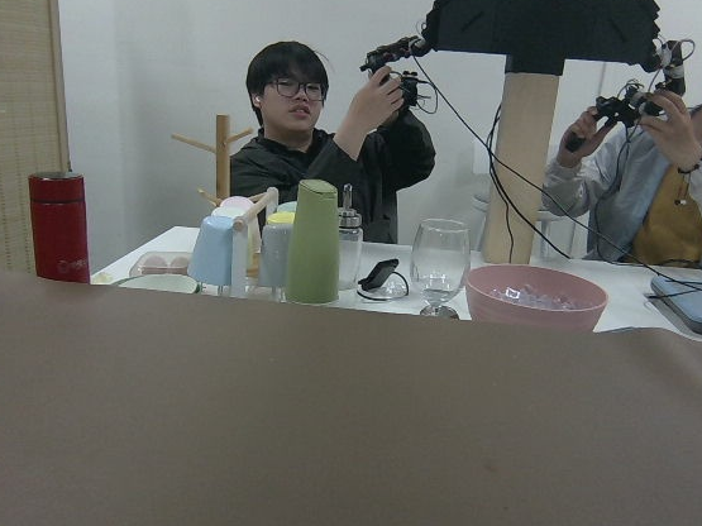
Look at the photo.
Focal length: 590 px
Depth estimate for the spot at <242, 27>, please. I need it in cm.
241 cm

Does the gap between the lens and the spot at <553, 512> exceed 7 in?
yes

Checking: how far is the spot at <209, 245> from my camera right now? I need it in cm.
80 cm

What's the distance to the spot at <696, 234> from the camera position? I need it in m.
1.43 m

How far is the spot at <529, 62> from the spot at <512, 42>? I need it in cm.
5 cm

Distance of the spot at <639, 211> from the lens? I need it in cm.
152 cm

